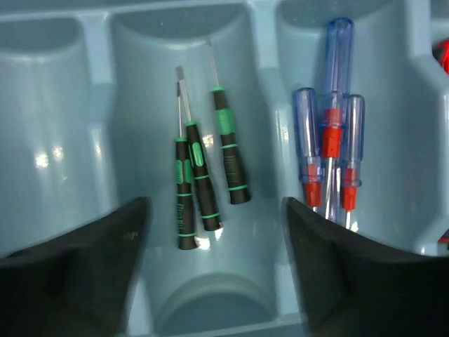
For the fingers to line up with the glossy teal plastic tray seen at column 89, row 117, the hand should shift 3.3 inches left.
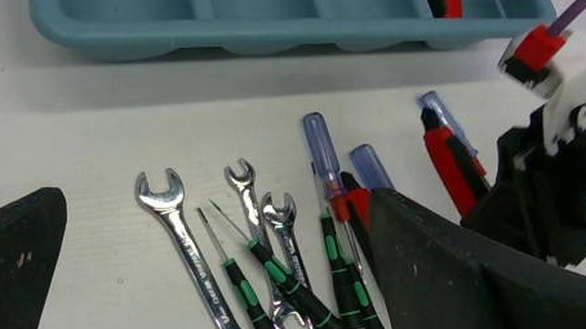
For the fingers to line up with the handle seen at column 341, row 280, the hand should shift 3.7 inches right.
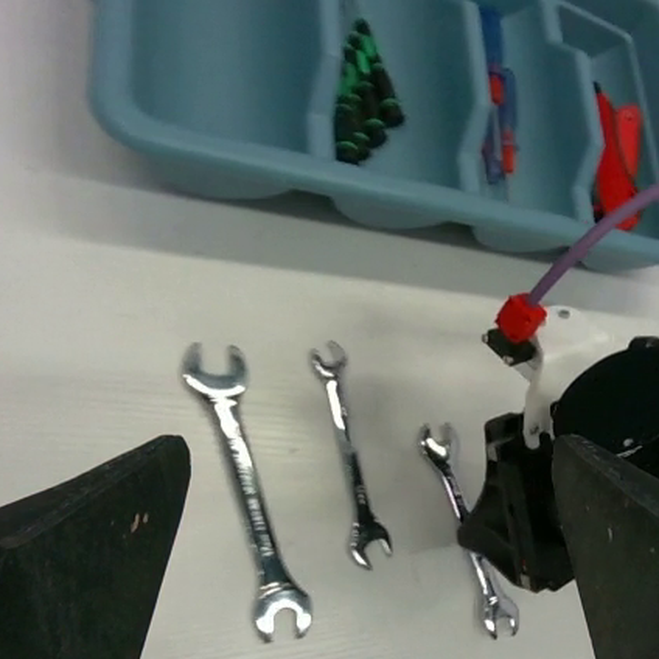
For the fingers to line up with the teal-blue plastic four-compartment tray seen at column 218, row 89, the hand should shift 4.4 inches left.
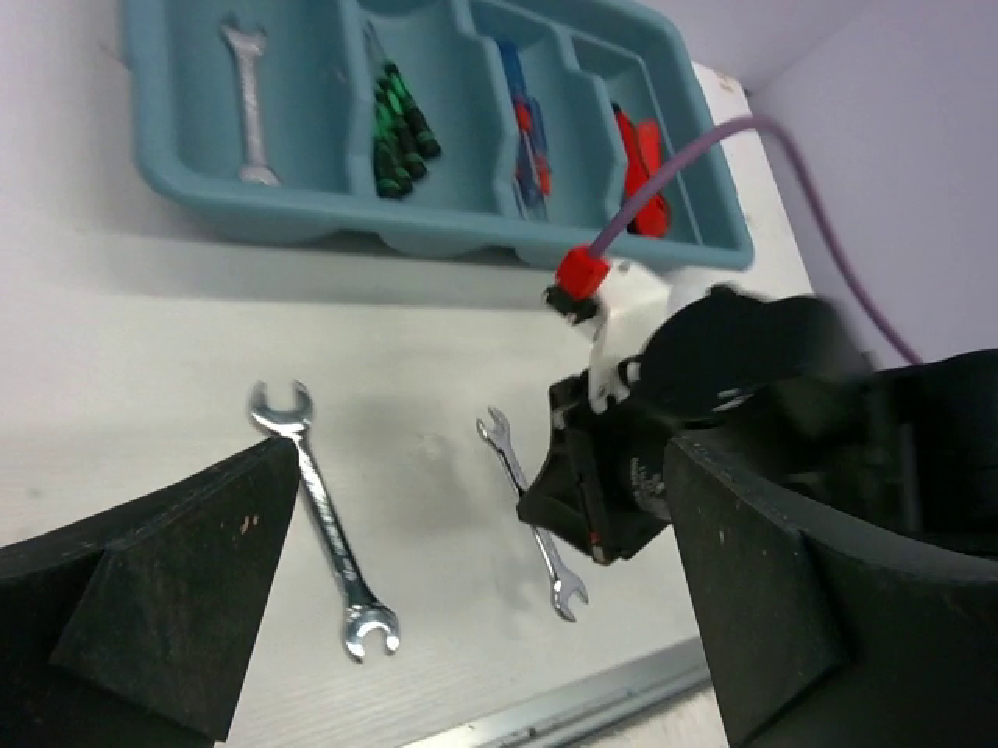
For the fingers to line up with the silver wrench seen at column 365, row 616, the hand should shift 3.0 inches left.
